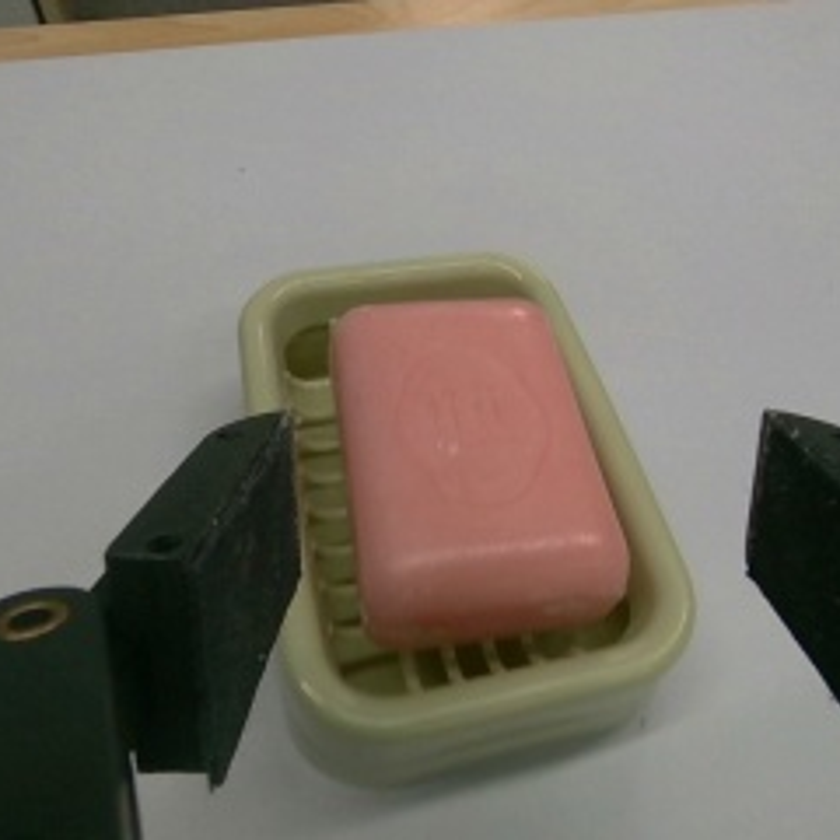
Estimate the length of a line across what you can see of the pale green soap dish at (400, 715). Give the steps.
Real size ~ 12.3 cm
Opposite edges: (437, 261), (503, 750)
Apparent size = sqrt((503 - 437)**2 + (750 - 261)**2) = 493 px
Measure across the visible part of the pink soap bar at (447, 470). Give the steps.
Real size ~ 5.1 cm
Opposite edges: (353, 482), (592, 452)
Apparent size = sqrt((592 - 353)**2 + (482 - 452)**2) = 241 px
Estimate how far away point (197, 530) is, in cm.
7.3
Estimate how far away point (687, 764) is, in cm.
16.6
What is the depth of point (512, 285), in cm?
20.9
